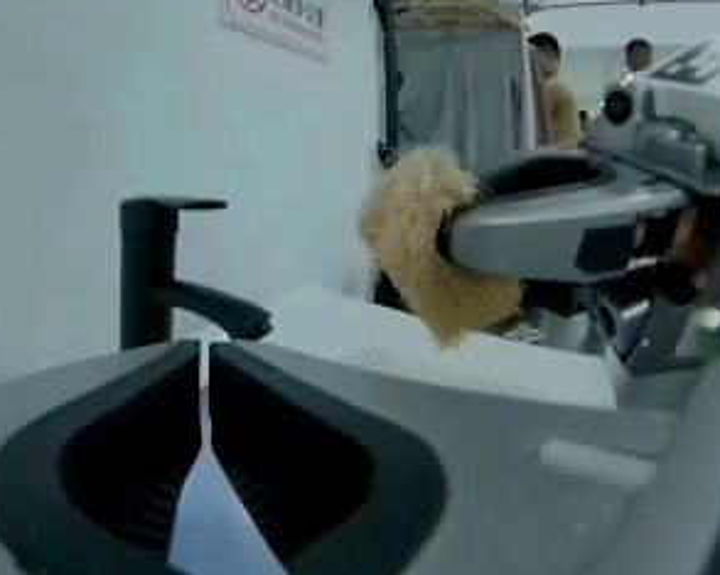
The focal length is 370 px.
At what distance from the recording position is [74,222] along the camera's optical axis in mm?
250

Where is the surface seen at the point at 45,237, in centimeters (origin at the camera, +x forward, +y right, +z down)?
(23.0, -24.9, -2.5)

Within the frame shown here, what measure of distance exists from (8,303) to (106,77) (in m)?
0.220

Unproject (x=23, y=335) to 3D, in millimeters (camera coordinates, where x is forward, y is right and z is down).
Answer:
(235, -267, 63)

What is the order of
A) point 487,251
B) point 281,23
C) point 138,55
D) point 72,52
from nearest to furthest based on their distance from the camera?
point 487,251, point 72,52, point 138,55, point 281,23

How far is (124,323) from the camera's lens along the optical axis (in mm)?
232

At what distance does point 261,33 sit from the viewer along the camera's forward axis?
39.5 cm

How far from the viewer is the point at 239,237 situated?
443 millimetres

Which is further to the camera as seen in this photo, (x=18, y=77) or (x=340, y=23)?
(x=340, y=23)

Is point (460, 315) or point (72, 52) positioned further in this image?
point (72, 52)

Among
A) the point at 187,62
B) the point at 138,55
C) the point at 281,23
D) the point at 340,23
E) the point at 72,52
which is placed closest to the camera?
the point at 72,52

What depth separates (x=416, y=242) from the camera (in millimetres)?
147

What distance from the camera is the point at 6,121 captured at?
0.169 meters

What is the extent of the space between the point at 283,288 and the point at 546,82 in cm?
113.7

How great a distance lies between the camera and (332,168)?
60.0cm

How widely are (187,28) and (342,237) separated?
44.2 centimetres

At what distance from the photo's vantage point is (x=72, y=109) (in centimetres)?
21.6

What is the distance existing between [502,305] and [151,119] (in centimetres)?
32.5

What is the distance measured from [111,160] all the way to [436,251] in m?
0.285

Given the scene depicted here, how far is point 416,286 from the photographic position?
0.152 meters

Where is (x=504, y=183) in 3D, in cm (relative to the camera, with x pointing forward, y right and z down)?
(19.1, 7.4, -4.8)

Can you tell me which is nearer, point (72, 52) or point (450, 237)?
point (450, 237)

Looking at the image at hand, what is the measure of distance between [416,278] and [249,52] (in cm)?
39.3
